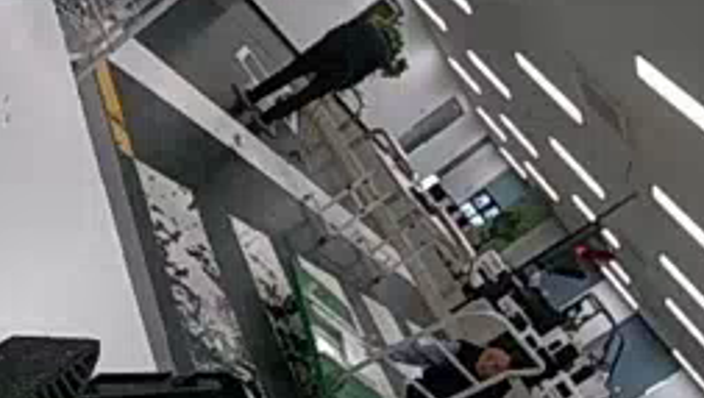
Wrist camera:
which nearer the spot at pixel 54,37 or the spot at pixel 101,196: the spot at pixel 101,196
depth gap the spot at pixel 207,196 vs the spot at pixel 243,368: 0.79 meters
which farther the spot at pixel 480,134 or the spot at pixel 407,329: the spot at pixel 480,134
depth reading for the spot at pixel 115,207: 2.29 meters
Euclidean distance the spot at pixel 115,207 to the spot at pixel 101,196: 1.66 meters
